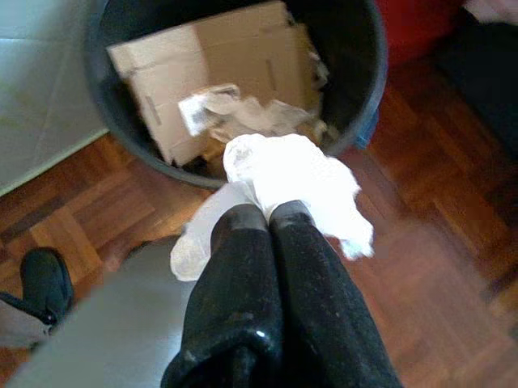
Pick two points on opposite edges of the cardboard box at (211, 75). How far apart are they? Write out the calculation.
Actual span ≈ 21.8 cm
Endpoints: (140, 109), (303, 33)
Apparent span = √((303 - 140)² + (109 - 33)²) = 180 px
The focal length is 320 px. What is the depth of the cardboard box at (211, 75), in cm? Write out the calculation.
Distance = focal length · actual span / apparent span = 320 · 21.8 / 180 = 38.8 cm
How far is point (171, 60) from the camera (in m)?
0.398
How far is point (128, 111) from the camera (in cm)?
34.5
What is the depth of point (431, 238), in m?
0.618
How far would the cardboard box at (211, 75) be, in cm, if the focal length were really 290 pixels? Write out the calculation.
Distance = focal length · actual span / apparent span = 290 · 21.8 / 180 = 35.1 cm
